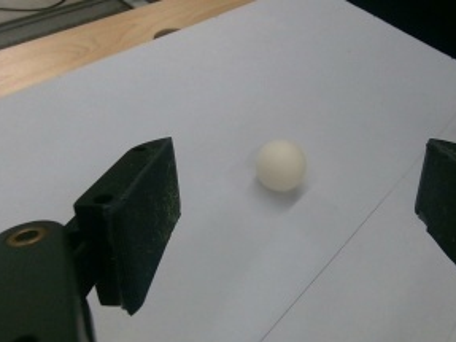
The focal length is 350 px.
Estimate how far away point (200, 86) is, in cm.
34.7
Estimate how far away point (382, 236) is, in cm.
27.2
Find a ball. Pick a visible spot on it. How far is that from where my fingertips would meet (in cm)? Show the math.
Where the fingertips would meet: pixel (291, 175), depth ≈ 10.8 cm
Ball: pixel (282, 166), depth ≈ 25.6 cm
Ahead = object depth - fingertip depth = 25.6 - 10.8 = 14.8 cm
Right of the fingertips ≈ 0.0 cm
Down from the fingertips ≈ -1.4 cm
Straight-line distance = sqrt(ahead^2 + right^2 + down^2) = sqrt(14.8^2 + 0.0^2 + (-1.4)^2) = 14.9 cm
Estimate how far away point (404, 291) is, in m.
0.25
